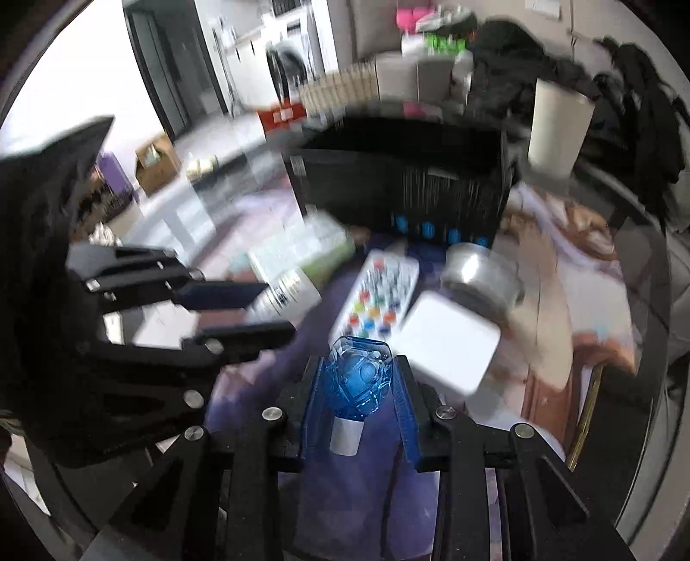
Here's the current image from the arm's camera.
Given point (538, 237) and point (500, 156), the farther one from the lens is point (538, 237).
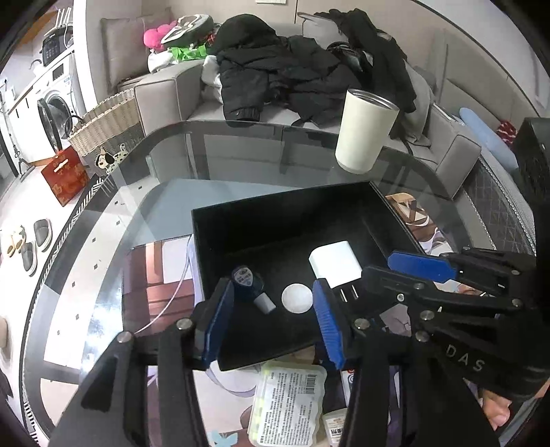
Given point (419, 224) and point (357, 250), the farther one from the lens is point (419, 224).
